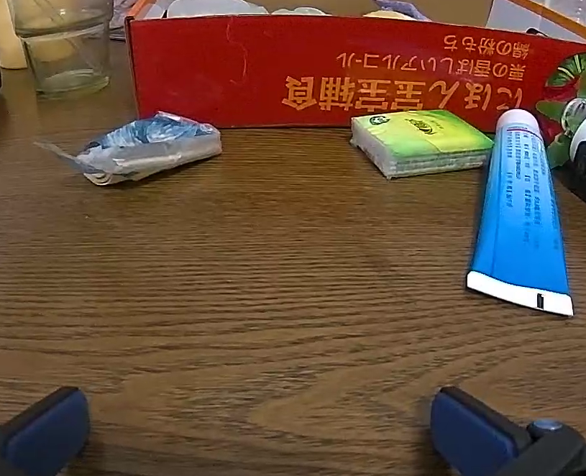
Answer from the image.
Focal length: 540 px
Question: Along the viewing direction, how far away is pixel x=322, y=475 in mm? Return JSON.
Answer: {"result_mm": 136}

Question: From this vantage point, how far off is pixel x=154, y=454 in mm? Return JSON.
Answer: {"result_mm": 138}

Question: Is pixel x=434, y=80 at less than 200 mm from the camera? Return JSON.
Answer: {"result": false}

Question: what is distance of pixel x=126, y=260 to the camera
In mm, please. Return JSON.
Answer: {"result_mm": 208}

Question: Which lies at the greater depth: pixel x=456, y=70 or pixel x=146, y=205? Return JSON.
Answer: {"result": "pixel x=456, y=70"}

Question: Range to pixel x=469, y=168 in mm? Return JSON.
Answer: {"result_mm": 284}

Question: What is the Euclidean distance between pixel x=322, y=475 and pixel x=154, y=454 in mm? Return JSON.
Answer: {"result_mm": 47}

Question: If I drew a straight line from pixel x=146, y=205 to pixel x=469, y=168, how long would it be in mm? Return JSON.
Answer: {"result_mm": 171}

